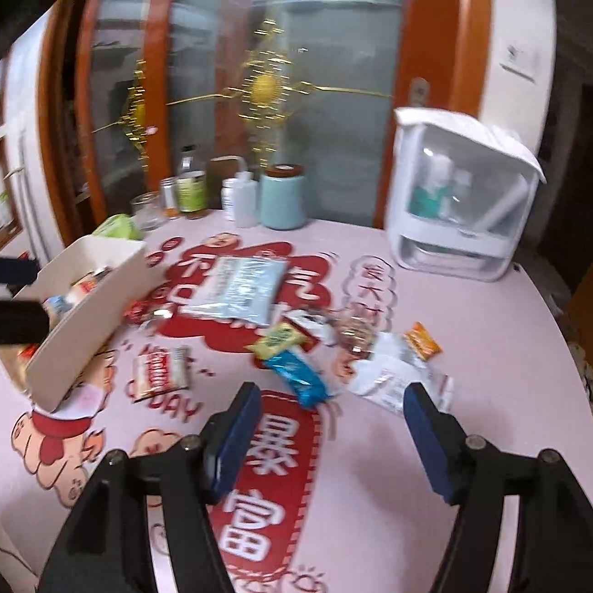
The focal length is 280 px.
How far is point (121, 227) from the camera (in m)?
0.502
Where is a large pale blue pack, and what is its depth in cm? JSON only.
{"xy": [237, 290], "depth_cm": 39.9}
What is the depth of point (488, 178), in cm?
38.8
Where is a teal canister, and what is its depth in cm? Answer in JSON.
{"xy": [283, 199], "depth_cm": 54.9}
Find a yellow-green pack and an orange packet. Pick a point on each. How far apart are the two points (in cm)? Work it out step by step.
Yellow-green pack: pixel (278, 340), depth ≈ 34.6 cm
Orange packet: pixel (421, 342), depth ≈ 35.4 cm
Offset in the image plane ≈ 18.5 cm
Depth offset = 35.4 - 34.6 = 0.8 cm
Straight-line distance = √(offset in the image plane² + depth offset²) = √(18.5² + 0.8²) = 18.5 cm
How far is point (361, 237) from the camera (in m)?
0.603
